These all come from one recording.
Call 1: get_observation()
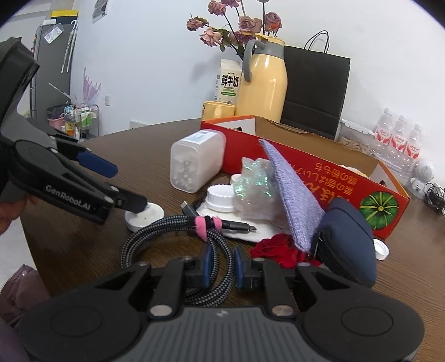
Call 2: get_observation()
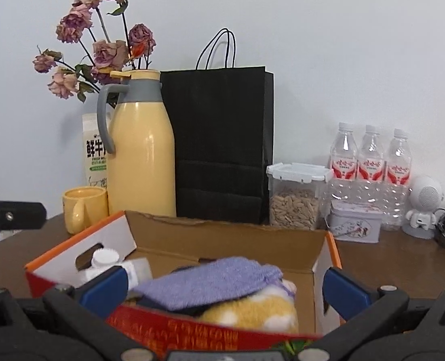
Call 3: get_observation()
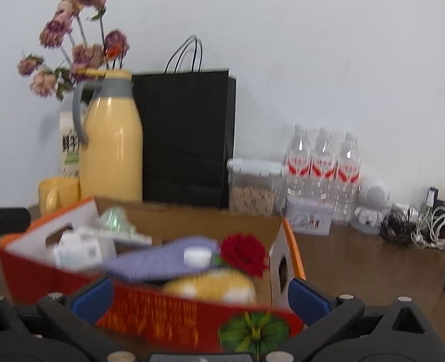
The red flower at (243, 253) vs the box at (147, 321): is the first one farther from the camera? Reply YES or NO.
YES.
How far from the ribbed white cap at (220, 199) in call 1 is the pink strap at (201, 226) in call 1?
5.7 cm.
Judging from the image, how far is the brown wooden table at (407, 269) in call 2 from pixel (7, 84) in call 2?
146.2 cm.
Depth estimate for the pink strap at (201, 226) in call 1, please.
16.0 cm.
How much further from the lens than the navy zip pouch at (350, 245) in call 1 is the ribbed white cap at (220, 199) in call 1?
8.0 cm.
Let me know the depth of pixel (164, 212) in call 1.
21.9 cm.
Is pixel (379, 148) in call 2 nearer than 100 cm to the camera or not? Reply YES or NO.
YES.
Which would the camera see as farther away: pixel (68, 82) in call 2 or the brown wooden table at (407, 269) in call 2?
Pixel (68, 82) in call 2.
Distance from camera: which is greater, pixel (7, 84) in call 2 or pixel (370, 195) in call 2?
Pixel (7, 84) in call 2.
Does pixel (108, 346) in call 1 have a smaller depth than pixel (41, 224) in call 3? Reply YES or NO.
YES.
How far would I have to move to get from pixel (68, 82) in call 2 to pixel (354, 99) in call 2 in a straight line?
64.6 cm.
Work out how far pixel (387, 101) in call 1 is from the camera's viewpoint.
47.9 cm.
